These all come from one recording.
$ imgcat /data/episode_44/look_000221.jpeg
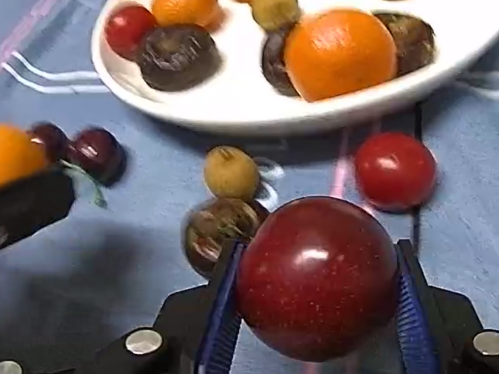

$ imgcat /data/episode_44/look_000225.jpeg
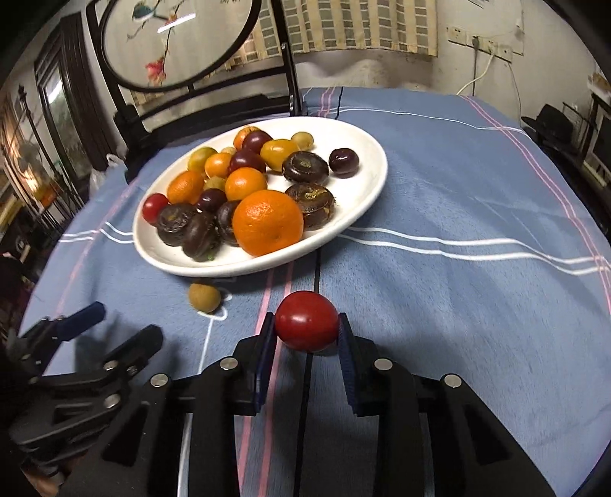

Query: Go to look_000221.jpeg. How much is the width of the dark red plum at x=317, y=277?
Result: It measures about 3.7cm.
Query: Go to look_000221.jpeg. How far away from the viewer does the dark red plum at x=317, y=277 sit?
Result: Depth: 9.3cm.
